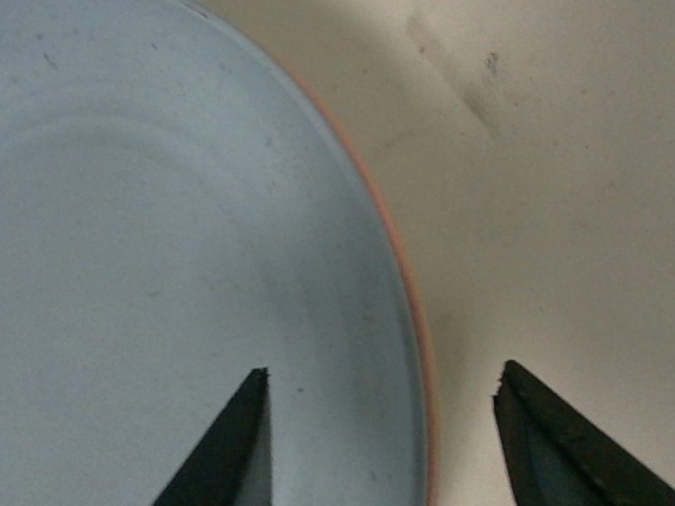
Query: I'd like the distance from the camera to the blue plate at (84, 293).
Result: 0.185 m
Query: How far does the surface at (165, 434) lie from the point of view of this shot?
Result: 0.171 m
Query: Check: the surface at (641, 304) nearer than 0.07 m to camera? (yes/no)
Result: no
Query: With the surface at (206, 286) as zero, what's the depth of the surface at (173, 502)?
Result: -0.101 m
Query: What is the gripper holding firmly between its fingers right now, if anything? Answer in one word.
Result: Nothing
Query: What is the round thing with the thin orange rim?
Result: It looks like a pale blue-grey plate or shallow dish.
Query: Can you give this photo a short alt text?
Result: Gripper fingers over a plate's edge
